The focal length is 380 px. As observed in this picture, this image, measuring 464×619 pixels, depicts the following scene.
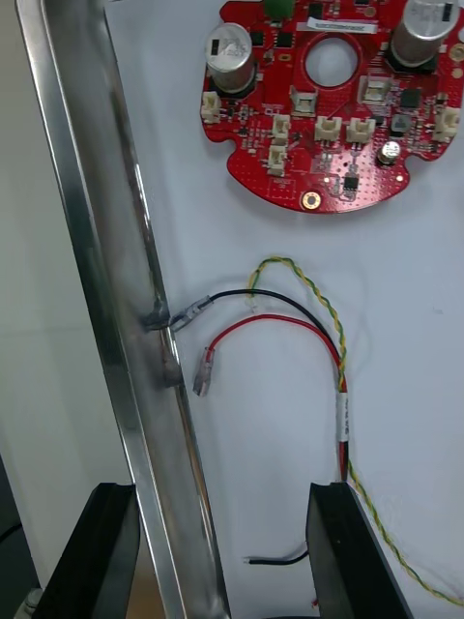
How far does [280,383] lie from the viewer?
6.77 inches

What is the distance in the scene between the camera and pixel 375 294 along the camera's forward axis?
15.6 cm

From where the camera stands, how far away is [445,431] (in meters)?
0.164

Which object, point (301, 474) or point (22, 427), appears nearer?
point (301, 474)

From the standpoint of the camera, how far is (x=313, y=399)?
171 mm

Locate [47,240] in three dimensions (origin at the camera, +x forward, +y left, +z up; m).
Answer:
(0.177, 0.082, 0.032)

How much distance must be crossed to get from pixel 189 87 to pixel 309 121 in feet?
0.166

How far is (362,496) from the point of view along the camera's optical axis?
17.8cm

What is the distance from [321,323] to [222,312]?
0.043m

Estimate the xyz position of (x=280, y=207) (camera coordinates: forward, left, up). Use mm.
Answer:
(154, -23, 41)

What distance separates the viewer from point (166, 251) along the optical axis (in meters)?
0.167

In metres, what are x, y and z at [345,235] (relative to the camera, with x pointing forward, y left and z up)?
(0.153, -0.049, 0.029)

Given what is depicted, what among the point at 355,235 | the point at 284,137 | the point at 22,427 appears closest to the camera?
the point at 284,137

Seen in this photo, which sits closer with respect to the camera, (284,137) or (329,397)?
(284,137)

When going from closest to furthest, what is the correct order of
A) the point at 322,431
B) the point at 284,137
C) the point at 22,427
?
the point at 284,137 < the point at 322,431 < the point at 22,427

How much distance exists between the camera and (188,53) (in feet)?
0.482

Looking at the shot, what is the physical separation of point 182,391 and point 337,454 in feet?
0.254

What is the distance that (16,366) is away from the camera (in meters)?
0.197

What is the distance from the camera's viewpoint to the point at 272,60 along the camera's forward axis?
0.449ft

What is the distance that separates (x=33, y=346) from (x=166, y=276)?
0.269 feet

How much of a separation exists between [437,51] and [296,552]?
0.732 ft

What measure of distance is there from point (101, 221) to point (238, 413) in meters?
0.104

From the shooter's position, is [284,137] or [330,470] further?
[330,470]
